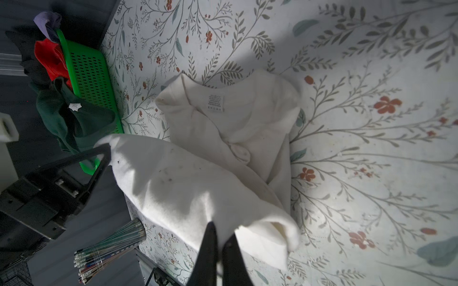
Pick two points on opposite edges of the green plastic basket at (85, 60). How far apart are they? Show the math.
Physical size ≈ 9.9 cm
Opposite edges: (72, 86), (108, 76)
Size in pixels = √((108 - 72)² + (86 - 76)²) = 37 px
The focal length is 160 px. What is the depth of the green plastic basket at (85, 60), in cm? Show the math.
Depth = focal length · physical size / size in pixels = 160 · 9.9 / 37 = 42.8 cm
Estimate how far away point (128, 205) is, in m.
0.638
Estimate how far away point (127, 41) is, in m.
0.378
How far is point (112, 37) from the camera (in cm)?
41.9
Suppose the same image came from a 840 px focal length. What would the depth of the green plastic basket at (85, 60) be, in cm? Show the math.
Depth = focal length · physical size / size in pixels = 840 · 9.9 / 37 = 224.8 cm
